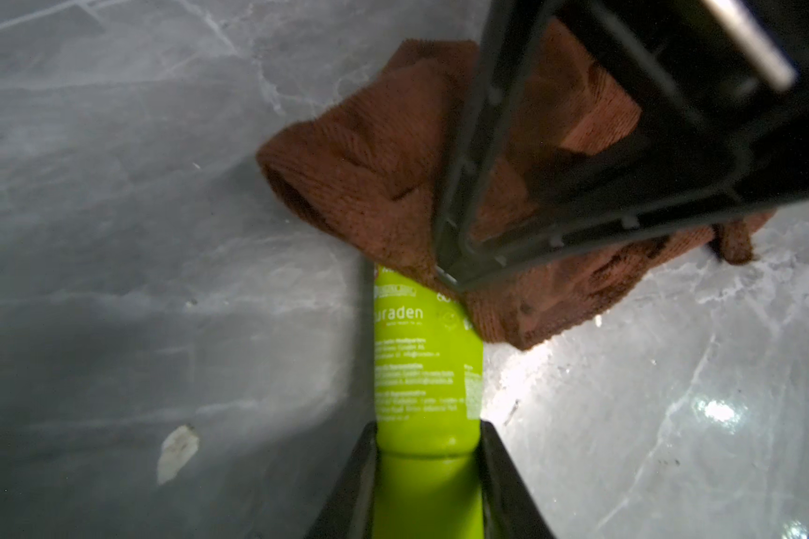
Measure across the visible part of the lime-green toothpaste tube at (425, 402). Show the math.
Actual size: about 3.0 cm
Endpoints: (375, 402), (481, 402)
Size in the image = 481 - 375 = 106 px
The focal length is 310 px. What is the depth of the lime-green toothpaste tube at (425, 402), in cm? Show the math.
Distance = focal length * actual size / size in the image = 310 * 3.0 / 106 = 8.8 cm
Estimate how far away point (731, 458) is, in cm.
12.9
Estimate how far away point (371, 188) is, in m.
0.09
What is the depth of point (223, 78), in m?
0.11
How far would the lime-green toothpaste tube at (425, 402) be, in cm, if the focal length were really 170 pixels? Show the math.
Distance = focal length * actual size / size in the image = 170 * 3.0 / 106 = 4.8 cm
